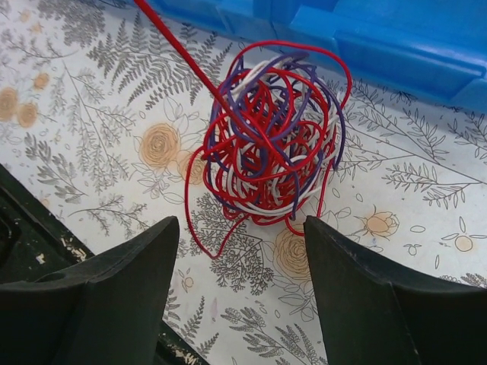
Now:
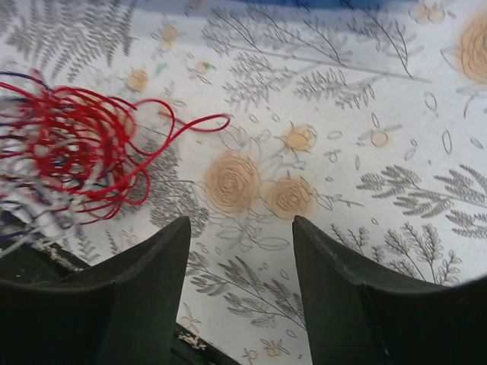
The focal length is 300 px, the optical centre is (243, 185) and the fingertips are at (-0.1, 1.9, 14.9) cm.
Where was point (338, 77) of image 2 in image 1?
[431, 173]
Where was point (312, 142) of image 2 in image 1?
[393, 230]
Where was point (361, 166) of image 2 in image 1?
[440, 266]
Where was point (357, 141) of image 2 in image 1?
[440, 240]
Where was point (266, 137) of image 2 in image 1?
[346, 214]
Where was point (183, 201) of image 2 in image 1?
[248, 257]
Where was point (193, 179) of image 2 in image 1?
[263, 237]
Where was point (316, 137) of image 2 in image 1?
[398, 226]
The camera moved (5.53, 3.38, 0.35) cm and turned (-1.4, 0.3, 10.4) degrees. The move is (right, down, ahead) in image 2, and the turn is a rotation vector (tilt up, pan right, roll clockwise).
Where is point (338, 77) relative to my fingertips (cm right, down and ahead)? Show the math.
In image 1: (431, 173)
Lens distortion: small
Corrected for the turn = (431, 173) rotated by (1.4, -0.3, -10.4) degrees = (423, 132)
Shift in x = 423 − 338 = 85 px
Pixels from centre = 423 − 243 = 180 px
Depth = (focal length × move right − pixels from centre × move ahead) ÷ shift = (300 × 5.53 − 180 × 0.35) ÷ 85 = (1659 − 63) ÷ 85 = 1596 ÷ 85 = 18.8 cm
Right of the camera = (x − centre x) × depth ÷ focal length = (338 − 243) × 18.8 ÷ 300 = 6.0 cm
Down from the camera = (y − centre y) × depth ÷ focal length = (77 − 185) × 18.8 ÷ 300 = -6.8 cm
From the fingertips = (right, down, depth) − fingertips = (6.0, -6.8, 18.8) − (-0.1, 1.9, 14.9) = (6.1, -8.7, 3.9) cm
Between the fingers? no
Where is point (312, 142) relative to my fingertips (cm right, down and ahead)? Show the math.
In image 1: (393, 230)
Lens distortion: small
Corrected for the turn = (393, 230) rotated by (1.4, -0.3, -10.4) degrees = (396, 195)
Shift in x = 396 − 312 = 84 px
Pixels from centre = 396 − 243 = 153 px
Depth = (focal length × move right − pixels from centre × move ahead) ÷ shift = (300 × 5.53 − 153 × 0.35) ÷ 84 = (1659 − 53.55) ÷ 84 = 1605.45 ÷ 84 = 19.1 cm
Right of the camera = (x − centre x) × depth ÷ focal length = (312 − 243) × 19.1 ÷ 300 = 4.4 cm
Down from the camera = (y − centre y) × depth ÷ focal length = (142 − 185) × 19.1 ÷ 300 = -2.7 cm
From the fingertips = (right, down, depth) − fingertips = (4.4, -2.7, 19.1) − (-0.1, 1.9, 14.9) = (4.5, -4.6, 4.2) cm
Between the fingers? no
